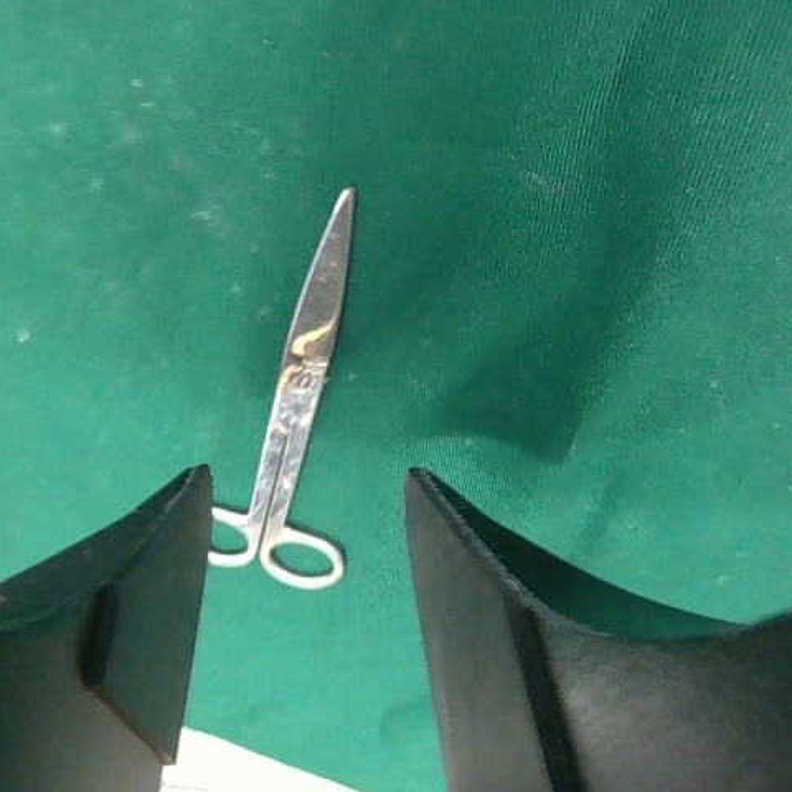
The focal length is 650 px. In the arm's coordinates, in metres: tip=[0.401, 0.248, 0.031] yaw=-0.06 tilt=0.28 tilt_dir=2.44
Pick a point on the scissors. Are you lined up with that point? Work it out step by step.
Scissors: at (264, 528)
Going straight down, the gripper lands at: (324, 431)
Error right in the picture ≈ -0.018 m
Error up in the picture ≈ -0.045 m
Picture right, in the arm's axes = (cos(yaw), sin(yaw)) = (cos(-0.06), sin(-0.06)) = (0.998, -0.060)
Picture up, in the arm's axes = (-sin(yaw), cos(yaw)) = (0.060, 0.998)
Move = error right · picture right + error up · picture up = -0.018 · (0.998, -0.060) + (-0.045) · (0.060, 0.998) = (-0.021, -0.044) m
Target = tip + move = (0.401, 0.248) + (-0.021, -0.044) = (0.380, 0.204) m
Distance to move = √((-0.021)² + (-0.044)²) = 0.049 m
Lined up (within 0.02 m)? 0.049 ≥ 0.02, so no
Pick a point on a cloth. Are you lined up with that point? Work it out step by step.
Cloth: at (53, 207)
Going straight down, the gripper lands at: (324, 431)
Error right in the picture ≈ -0.057 m
Error up in the picture ≈ 0.056 m
Picture right, in the arm's axes = (cos(yaw), sin(yaw)) = (cos(-0.06), sin(-0.06)) = (0.998, -0.060)
Picture up, in the arm's axes = (-sin(yaw), cos(yaw)) = (0.060, 0.998)
Move = error right · picture right + error up · picture up = -0.057 · (0.998, -0.060) + 0.056 · (0.060, 0.998) = (-0.054, 0.059) m
Target = tip + move = (0.401, 0.248) + (-0.054, 0.059) = (0.347, 0.307) m
Distance to move = √((-0.054)² + 0.059²) = 0.080 m
Lined up (within 0.02 m)? 0.080 ≥ 0.02, so no
